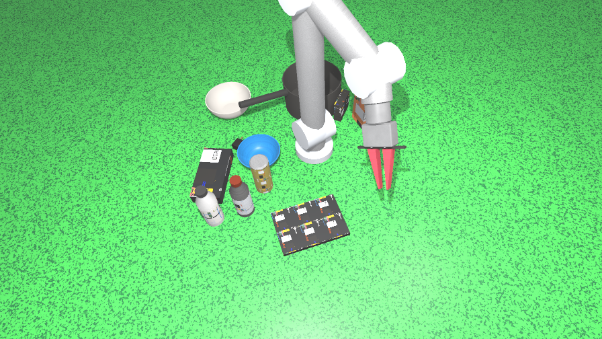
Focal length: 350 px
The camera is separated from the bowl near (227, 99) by 128.1 centimeters.
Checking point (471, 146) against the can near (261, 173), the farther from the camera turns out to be point (471, 146).
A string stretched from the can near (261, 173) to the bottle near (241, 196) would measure 8.9 centimeters.
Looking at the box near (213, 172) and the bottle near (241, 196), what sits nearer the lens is the bottle.
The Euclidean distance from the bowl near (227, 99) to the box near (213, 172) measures 34.2 centimeters.
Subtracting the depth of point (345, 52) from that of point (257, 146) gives 39.7 centimeters.
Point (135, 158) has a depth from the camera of 115.5 centimeters.
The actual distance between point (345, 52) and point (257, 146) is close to 49.4 centimeters.
